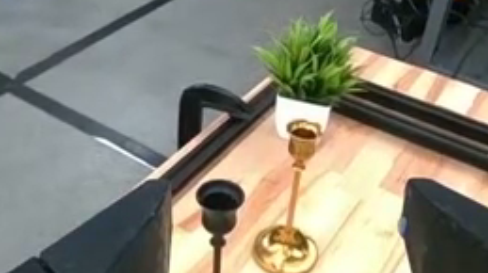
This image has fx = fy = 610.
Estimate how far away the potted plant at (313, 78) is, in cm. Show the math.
Physical span: about 13.9 cm
Opposite edges: (298, 19), (326, 125)
Span in pixels = sqrt((326 - 298)^2 + (125 - 19)^2) = 110 px
Distance from the camera = focal length * physical span / span in pixels = 610 * 13.9 / 110 = 77.1 cm
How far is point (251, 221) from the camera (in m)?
0.703
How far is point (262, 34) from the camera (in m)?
3.002
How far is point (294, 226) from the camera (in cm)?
66.1
